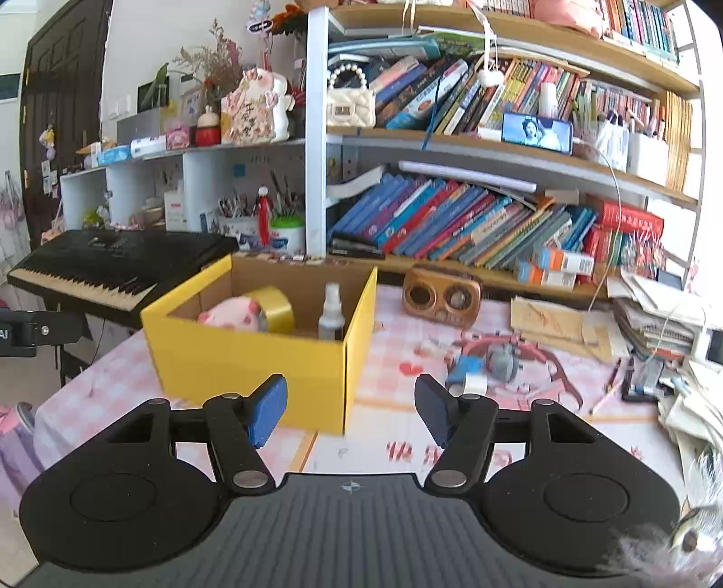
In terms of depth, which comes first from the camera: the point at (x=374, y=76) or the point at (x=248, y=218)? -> the point at (x=374, y=76)
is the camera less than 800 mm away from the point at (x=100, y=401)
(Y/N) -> Y
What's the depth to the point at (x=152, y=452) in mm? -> around 58 mm
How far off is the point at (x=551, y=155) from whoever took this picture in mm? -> around 545 mm
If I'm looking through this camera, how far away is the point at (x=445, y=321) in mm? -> around 569 mm
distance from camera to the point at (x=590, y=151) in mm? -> around 505 mm
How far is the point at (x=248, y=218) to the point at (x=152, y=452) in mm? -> around 941 mm
